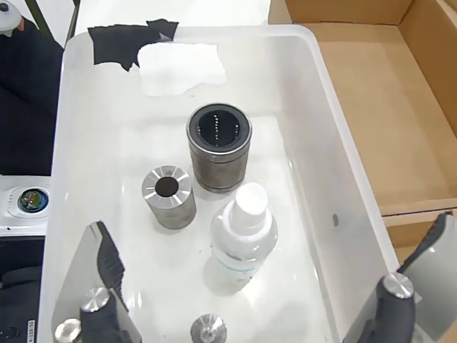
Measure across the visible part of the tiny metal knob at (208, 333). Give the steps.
Actual size ~ 2.3 cm
Edge pixels: (191, 339), (226, 328)
Size in the image = sqrt((226 - 191)**2 + (339 - 328)**2) = 37 px
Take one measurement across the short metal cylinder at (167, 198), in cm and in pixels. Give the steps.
Actual size ~ 3.6 cm
Edge pixels: (149, 209), (191, 185)
Size in the image = sqrt((191 - 149)**2 + (209 - 185)**2) = 48 px
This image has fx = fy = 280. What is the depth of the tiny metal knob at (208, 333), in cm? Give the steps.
Depth = focal length * actual size / size in the image = 280 * 2.3 / 37 = 17.4 cm
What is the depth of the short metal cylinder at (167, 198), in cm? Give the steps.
Depth = focal length * actual size / size in the image = 280 * 3.6 / 48 = 21.0 cm
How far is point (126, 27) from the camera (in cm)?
20.4
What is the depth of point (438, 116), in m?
0.338
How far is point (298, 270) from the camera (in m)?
0.249
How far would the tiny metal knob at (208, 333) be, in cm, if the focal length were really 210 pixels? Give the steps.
Depth = focal length * actual size / size in the image = 210 * 2.3 / 37 = 13.1 cm
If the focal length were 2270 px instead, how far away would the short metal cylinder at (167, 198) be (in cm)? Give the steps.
Depth = focal length * actual size / size in the image = 2270 * 3.6 / 48 = 170.2 cm
